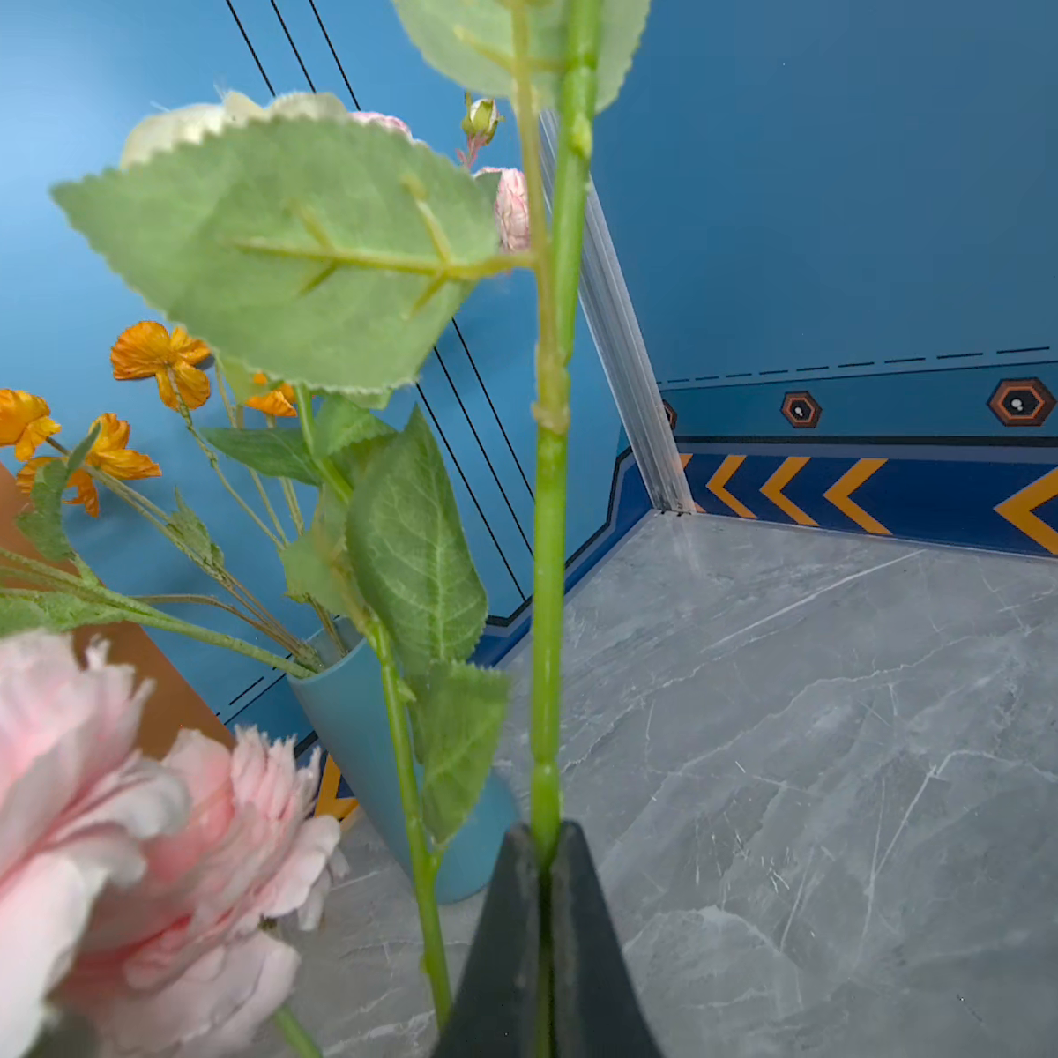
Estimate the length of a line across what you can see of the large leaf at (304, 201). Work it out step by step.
Physical size ≈ 3.4 cm
Edges: (192, 332), (370, 125)
Apparent size = √((370 - 192)² + (332 - 125)²) = 273 px
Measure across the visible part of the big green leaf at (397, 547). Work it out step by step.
Physical size ≈ 2.5 cm
Edges: (354, 561), (461, 527)
Apparent size = √((461 - 354)² + (561 - 527)²) = 112 px
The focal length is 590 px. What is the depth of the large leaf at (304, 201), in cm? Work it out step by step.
Distance from the camera = focal length · physical size / apparent size = 590 · 3.4 / 273 = 7.3 cm
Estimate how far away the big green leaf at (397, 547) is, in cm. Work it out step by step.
Distance from the camera = focal length · physical size / apparent size = 590 · 2.5 / 112 = 13.2 cm
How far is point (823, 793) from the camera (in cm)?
41.6
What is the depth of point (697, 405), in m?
0.76
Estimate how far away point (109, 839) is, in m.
0.08
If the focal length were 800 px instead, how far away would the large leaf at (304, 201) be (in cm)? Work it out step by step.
Distance from the camera = focal length · physical size / apparent size = 800 · 3.4 / 273 = 10.0 cm
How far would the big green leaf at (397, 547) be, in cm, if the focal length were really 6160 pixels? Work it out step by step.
Distance from the camera = focal length · physical size / apparent size = 6160 · 2.5 / 112 = 137.5 cm
